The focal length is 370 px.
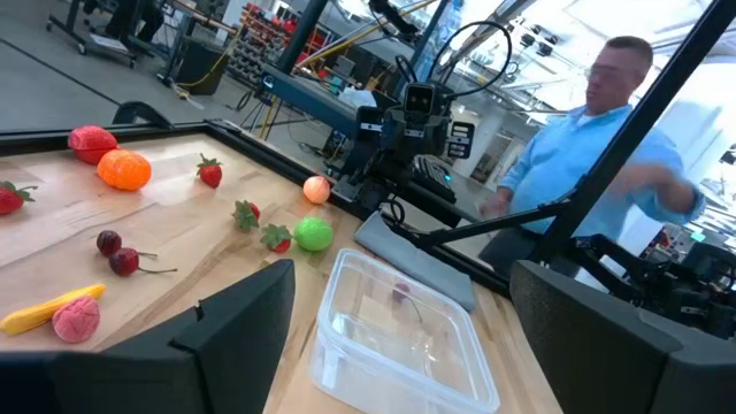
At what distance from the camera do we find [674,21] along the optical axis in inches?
142.48

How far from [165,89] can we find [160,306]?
3824 mm

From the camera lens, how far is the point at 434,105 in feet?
1.88

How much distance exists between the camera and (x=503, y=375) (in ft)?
1.50

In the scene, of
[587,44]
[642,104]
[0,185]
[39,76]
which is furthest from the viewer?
[587,44]

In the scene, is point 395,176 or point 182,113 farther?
point 182,113

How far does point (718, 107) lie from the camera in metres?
2.88

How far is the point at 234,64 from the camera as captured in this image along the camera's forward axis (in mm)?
3918

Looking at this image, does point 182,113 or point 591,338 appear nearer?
point 591,338

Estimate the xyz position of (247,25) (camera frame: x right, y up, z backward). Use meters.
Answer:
(-1.250, 1.879, -3.752)

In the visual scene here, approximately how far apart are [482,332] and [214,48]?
410.5cm

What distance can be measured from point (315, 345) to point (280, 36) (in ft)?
13.09

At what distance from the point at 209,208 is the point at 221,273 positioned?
10.9 cm

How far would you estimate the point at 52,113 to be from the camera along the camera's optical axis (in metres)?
2.17

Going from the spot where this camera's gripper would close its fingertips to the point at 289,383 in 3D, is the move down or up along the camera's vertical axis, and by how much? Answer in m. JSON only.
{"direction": "down", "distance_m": 0.105}

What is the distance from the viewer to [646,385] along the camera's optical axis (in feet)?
0.20

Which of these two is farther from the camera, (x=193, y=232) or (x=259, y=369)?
(x=193, y=232)

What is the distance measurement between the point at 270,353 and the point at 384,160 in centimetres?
66.7

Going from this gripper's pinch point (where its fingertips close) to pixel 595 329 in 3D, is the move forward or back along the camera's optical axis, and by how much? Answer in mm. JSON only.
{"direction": "back", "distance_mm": 37}

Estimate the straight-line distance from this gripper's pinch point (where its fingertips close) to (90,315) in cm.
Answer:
23.2

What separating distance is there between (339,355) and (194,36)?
4.31 metres

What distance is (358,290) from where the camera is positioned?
414mm

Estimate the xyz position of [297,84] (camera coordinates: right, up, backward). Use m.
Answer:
(-0.224, 0.384, -1.127)

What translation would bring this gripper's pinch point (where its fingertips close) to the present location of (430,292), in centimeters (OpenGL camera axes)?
(6.4, -8.2, -35.2)

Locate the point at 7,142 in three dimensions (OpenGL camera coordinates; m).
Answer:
(-0.377, 0.072, -0.382)

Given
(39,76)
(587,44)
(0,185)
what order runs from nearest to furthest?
(0,185) → (39,76) → (587,44)

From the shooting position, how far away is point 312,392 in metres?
0.27
